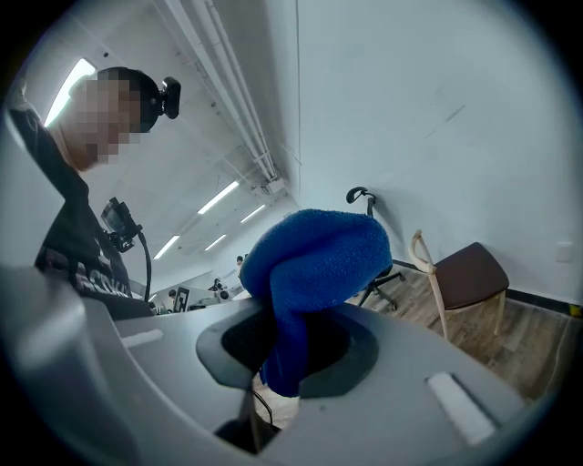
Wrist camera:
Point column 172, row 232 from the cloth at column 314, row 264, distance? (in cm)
494 cm
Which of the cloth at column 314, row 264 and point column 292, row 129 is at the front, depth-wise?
The cloth at column 314, row 264
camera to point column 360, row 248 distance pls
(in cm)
8 cm
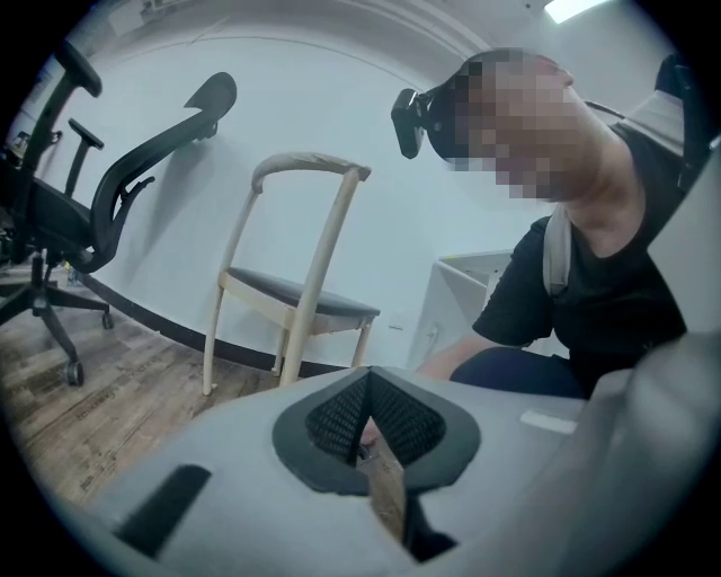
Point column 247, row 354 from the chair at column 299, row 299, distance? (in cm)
60 cm
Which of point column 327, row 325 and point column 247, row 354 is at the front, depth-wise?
Point column 327, row 325
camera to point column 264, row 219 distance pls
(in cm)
65 cm
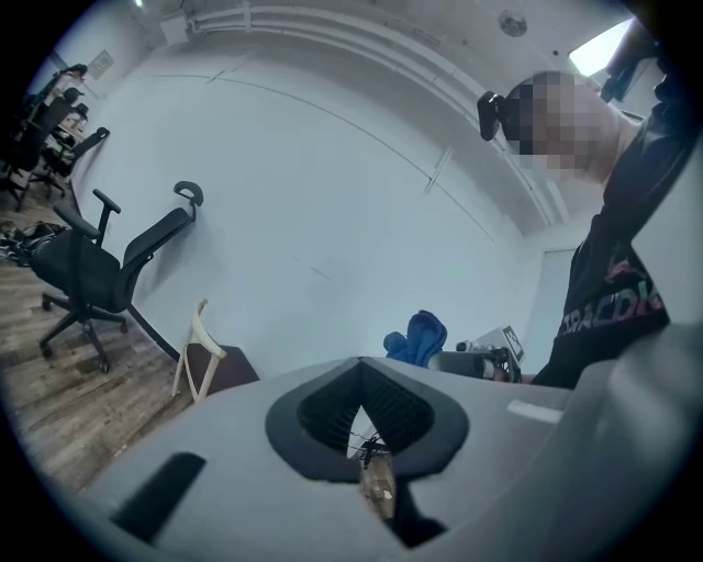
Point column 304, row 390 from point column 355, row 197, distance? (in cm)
112 cm
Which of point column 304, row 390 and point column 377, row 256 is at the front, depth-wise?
Point column 304, row 390
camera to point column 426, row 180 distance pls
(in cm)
113 cm
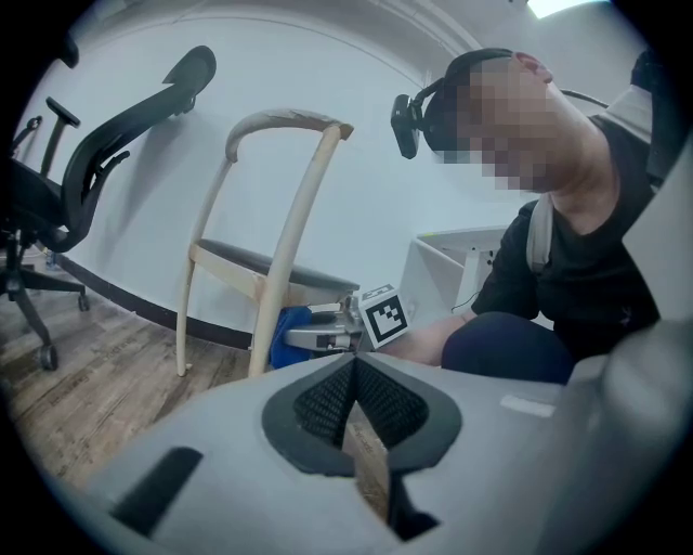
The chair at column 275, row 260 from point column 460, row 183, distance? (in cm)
147 cm
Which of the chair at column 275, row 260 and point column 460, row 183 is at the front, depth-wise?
The chair at column 275, row 260
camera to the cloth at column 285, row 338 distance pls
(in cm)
22 cm
